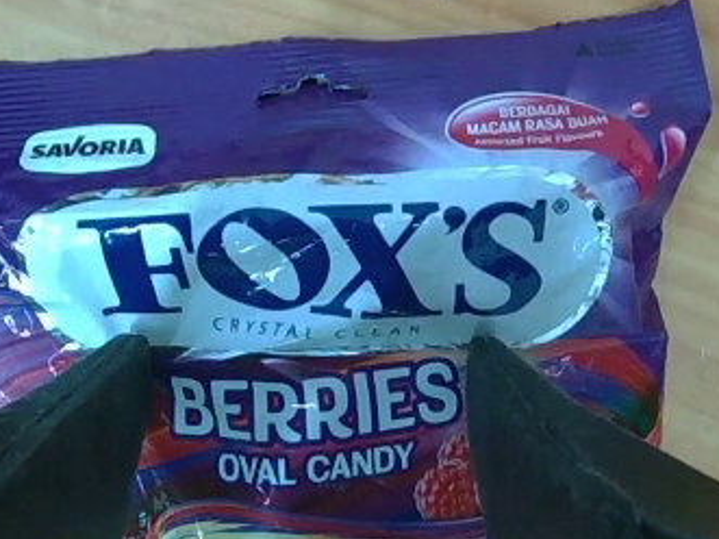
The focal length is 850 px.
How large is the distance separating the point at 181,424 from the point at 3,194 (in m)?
0.05

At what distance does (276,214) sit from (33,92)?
0.176ft

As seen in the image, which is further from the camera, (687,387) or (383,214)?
(687,387)

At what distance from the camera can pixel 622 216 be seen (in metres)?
0.14

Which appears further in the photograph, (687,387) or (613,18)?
(687,387)

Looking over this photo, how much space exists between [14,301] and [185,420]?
1.39 inches

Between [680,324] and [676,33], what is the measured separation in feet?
0.18

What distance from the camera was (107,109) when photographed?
0.15 metres

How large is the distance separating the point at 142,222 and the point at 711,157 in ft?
0.34

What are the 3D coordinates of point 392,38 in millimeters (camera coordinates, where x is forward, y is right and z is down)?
(153, 6, -42)

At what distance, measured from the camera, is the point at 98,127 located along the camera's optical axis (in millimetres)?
145

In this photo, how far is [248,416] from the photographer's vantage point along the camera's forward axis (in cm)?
14.4

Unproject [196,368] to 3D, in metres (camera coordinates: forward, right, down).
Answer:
(0.143, -0.028, 0.017)

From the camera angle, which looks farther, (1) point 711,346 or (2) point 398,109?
(1) point 711,346

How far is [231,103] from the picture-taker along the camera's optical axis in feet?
0.48

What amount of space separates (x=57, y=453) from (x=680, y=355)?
120 millimetres

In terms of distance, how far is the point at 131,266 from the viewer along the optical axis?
0.14 metres

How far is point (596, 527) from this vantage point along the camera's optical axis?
3.01 inches

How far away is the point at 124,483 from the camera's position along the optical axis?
13.1 cm

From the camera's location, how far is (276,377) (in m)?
0.14

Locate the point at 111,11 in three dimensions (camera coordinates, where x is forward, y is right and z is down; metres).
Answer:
(0.152, -0.045, -0.047)
